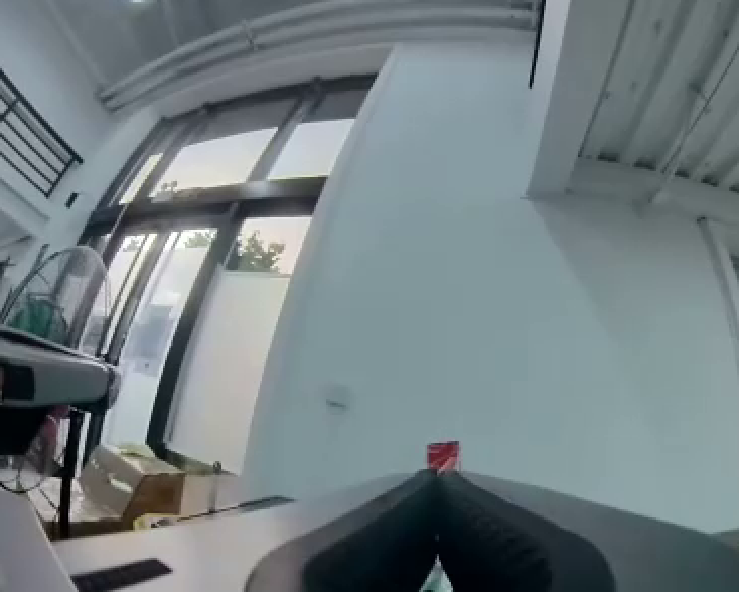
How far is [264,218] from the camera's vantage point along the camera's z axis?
2420 millimetres

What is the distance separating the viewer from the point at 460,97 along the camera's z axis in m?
2.07

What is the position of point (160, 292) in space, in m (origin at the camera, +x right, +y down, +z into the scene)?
(-1.732, -0.045, 2.372)

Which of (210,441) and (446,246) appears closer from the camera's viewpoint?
(446,246)

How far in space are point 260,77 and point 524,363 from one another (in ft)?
13.71

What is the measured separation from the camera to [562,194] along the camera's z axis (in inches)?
56.58

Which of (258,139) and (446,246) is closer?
(446,246)

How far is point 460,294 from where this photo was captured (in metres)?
1.35

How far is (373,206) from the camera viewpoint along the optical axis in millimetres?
1723

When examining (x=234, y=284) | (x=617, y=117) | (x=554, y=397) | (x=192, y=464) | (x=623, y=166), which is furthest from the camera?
(x=234, y=284)

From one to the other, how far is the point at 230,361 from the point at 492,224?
1.78 m

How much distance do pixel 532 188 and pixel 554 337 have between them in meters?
0.85

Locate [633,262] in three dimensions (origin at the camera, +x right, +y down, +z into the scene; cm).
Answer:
(133.0, -19.9, 119.2)

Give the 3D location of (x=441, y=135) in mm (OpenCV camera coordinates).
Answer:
(447, -1083, 1885)

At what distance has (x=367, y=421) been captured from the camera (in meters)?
1.21

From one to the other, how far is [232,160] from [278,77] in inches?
52.42

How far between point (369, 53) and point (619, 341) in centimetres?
357.2

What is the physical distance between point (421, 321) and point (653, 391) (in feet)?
3.64

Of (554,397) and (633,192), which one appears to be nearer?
(554,397)

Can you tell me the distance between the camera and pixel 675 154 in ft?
3.69

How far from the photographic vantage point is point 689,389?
0.86m

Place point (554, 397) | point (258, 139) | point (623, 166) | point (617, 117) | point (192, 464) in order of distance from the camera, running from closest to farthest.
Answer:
point (554, 397)
point (617, 117)
point (623, 166)
point (192, 464)
point (258, 139)

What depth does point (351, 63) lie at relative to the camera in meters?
3.03
